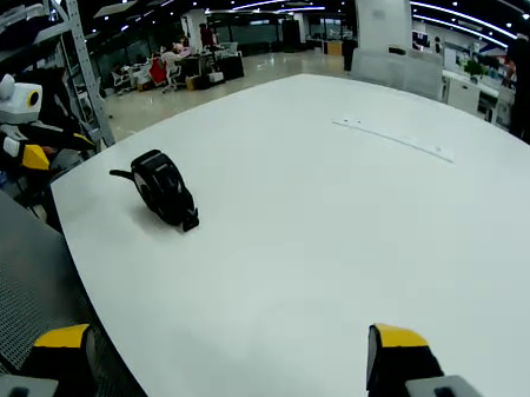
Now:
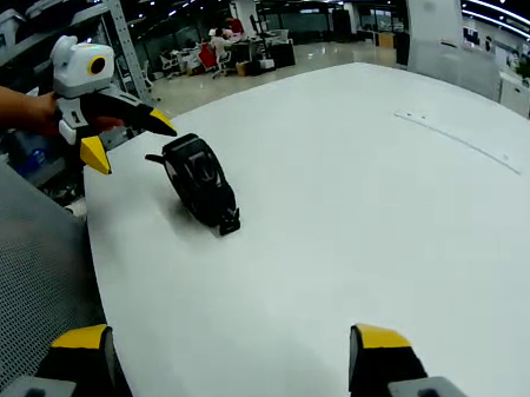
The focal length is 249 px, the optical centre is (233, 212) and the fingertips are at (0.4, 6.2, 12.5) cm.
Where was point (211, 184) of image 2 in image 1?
[174, 190]
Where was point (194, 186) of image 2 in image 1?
[161, 193]
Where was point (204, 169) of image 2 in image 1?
[168, 177]
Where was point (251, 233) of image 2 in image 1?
[212, 233]
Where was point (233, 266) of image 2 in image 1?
[198, 263]
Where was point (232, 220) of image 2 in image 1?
[193, 219]
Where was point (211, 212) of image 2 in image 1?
[176, 214]
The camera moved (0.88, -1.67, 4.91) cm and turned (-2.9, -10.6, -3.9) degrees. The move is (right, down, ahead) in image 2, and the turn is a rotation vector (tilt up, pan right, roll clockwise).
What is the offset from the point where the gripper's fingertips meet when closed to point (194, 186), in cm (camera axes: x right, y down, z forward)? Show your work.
Same point in image 1: (161, 193)
Lens distortion: too large to triangulate
Estimated depth ≈ 23.6 cm
Right of the camera = (x - centre x) * depth / focal length = (194 - 233) * 23.6 / 249 = -3.7 cm
Down from the camera = (y - centre y) * depth / focal length = (186 - 212) * 23.6 / 249 = -2.5 cm
Offset = (right, down, depth) - fingertips = (-3.7, -2.5, 23.6) - (0.4, 6.2, 12.5) = (-4.1, -8.7, 11.1) cm
Between the fingers? no
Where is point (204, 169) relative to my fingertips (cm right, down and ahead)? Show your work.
Same point in image 1: (168, 177)
Lens distortion: too large to triangulate
Estimated depth ≈ 23.3 cm
Right of the camera ≈ -2.7 cm
Down from the camera ≈ -4.2 cm
Offset = (right, down, depth) - fingertips = (-2.7, -4.2, 23.3) - (0.4, 6.2, 12.5) = (-3.1, -10.4, 10.8) cm
Between the fingers? no
